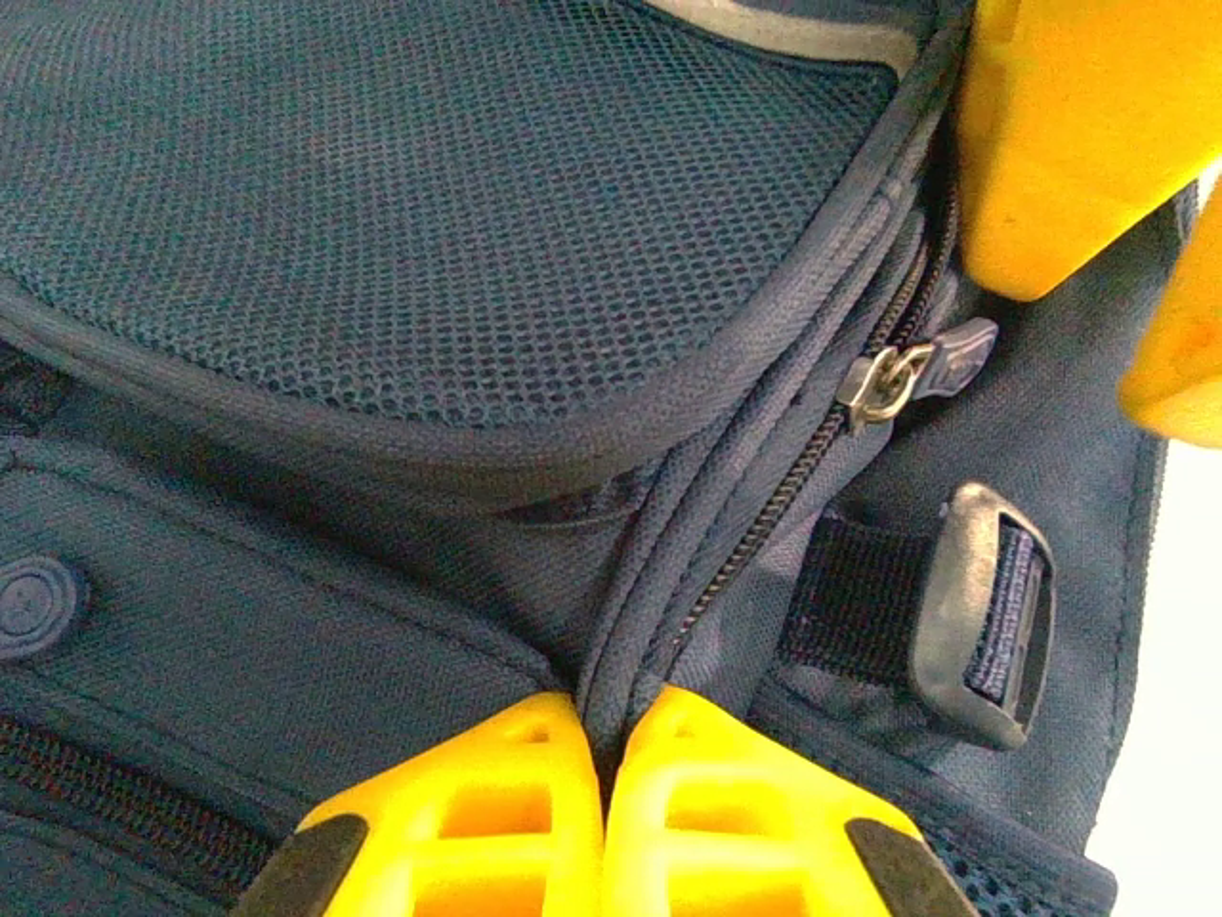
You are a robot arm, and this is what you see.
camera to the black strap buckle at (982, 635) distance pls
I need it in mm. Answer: 104 mm
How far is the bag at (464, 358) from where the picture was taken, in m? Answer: 0.086 m
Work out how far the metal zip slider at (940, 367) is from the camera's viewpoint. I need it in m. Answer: 0.113 m
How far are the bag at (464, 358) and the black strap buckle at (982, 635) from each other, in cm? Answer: 7.9 cm
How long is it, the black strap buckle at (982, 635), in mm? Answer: 34 mm
